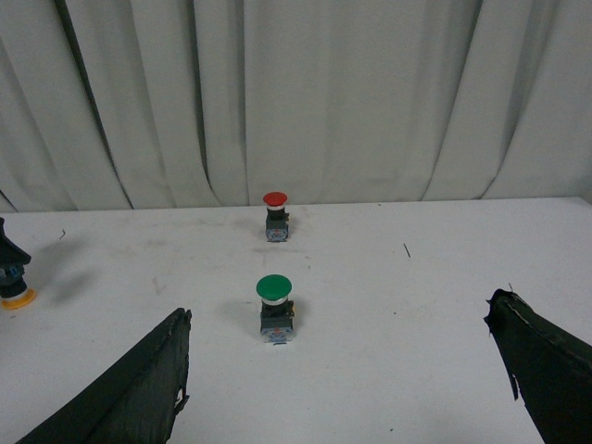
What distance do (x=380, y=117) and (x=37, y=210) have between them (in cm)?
66.7

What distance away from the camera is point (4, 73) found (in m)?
0.558

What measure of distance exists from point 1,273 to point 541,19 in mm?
797

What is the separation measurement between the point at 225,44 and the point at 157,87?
0.122 m

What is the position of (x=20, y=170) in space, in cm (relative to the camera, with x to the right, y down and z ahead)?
(-49.5, -9.3, 65.9)

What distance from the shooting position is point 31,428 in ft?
1.129

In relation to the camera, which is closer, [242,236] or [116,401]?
[116,401]

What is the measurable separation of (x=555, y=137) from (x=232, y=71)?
0.548 m

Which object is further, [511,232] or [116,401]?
[511,232]

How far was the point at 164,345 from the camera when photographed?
0.082 m

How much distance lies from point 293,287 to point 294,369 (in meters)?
0.133

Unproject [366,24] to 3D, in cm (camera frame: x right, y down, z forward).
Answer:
(10.0, -28.0, 52.3)

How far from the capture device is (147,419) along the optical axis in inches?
3.02

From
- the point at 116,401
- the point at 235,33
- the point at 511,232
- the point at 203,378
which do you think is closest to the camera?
the point at 116,401

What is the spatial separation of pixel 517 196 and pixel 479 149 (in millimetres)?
149

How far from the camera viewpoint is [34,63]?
0.536m

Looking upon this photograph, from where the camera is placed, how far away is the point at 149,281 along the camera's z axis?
526 mm

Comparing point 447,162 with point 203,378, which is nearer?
point 203,378

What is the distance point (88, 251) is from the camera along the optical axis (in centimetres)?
59.3

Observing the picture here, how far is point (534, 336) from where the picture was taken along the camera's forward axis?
0.083m

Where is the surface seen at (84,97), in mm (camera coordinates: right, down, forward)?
(-331, -195, 576)

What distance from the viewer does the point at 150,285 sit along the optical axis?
520 mm

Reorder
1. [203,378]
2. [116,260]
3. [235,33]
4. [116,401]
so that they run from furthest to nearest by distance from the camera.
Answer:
1. [116,260]
2. [235,33]
3. [203,378]
4. [116,401]
